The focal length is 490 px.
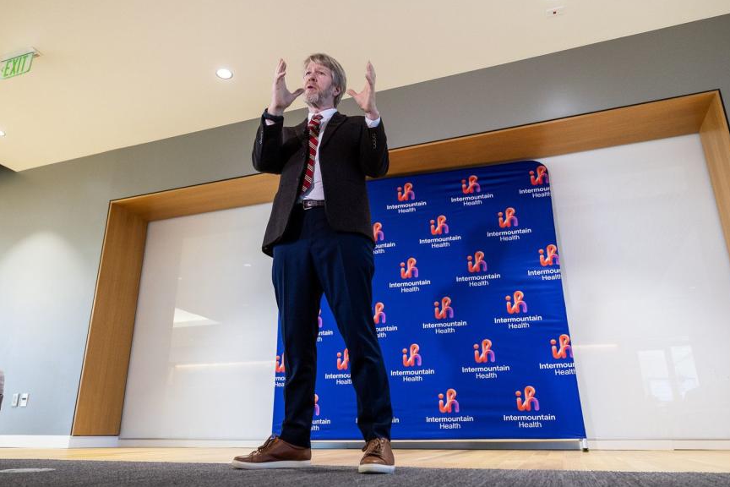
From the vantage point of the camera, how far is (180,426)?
3730 millimetres

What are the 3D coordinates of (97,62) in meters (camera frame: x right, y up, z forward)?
(-1.86, 1.25, 3.39)

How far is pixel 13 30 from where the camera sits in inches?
124

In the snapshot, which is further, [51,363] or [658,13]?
[51,363]

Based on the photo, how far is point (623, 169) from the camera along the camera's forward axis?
327 centimetres

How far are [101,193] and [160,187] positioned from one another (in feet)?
2.22

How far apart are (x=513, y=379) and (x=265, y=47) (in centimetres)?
267

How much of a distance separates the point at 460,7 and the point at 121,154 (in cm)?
316

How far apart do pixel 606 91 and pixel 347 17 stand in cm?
169

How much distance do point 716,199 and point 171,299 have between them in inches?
160

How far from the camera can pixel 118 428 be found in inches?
153

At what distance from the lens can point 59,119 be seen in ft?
13.1

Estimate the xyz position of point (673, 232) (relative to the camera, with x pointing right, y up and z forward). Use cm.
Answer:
(193, 7, 304)

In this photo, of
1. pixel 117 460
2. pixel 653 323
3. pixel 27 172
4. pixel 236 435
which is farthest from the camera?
pixel 27 172

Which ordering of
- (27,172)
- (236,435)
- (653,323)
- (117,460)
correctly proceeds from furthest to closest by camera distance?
(27,172) > (236,435) > (653,323) > (117,460)

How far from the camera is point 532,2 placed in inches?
114

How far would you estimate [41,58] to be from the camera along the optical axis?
132 inches

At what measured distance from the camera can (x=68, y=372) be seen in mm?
3772

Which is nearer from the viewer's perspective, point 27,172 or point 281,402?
point 281,402

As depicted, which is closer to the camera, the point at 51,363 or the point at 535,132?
the point at 535,132

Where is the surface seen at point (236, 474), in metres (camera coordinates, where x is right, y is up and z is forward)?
(-0.32, -0.58, 1.20)

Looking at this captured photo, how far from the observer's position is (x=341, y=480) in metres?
1.06

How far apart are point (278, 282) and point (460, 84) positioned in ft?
7.84
